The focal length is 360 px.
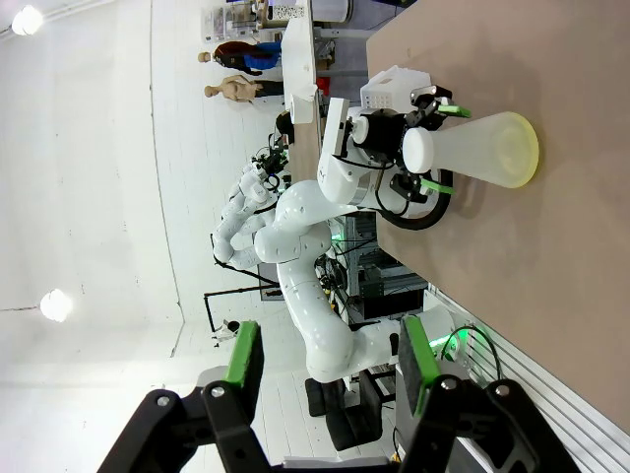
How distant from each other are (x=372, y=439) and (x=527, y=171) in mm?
2804

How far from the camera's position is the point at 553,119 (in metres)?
0.351

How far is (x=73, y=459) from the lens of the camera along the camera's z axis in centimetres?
228.9

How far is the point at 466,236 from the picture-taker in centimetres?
58.4

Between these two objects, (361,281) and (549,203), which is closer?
(549,203)

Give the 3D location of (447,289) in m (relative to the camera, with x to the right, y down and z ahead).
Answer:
(0.256, 0.093, 0.665)

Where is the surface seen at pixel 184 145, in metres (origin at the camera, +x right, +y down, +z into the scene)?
(-1.713, -1.243, 4.289)

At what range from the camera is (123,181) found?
4.198 metres

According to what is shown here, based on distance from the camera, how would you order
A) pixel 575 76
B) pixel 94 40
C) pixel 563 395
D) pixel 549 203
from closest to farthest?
pixel 575 76
pixel 549 203
pixel 563 395
pixel 94 40

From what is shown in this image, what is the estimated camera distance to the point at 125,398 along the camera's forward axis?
10.606 ft

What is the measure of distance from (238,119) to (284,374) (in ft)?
10.400

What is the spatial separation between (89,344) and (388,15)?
16.927ft

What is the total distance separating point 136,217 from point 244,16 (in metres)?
3.023

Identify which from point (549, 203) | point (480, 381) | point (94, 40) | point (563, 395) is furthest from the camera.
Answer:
point (94, 40)

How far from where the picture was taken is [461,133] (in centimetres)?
39.4

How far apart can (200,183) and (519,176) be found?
449.7 cm

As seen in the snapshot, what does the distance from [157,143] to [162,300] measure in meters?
2.187

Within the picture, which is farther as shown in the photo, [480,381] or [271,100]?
[271,100]

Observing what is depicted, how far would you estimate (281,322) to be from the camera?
461.1cm

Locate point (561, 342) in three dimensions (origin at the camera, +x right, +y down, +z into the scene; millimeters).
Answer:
(317, 131, 373)

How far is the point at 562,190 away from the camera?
358mm

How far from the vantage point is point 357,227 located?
1.974m

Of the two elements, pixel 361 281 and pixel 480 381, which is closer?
pixel 480 381
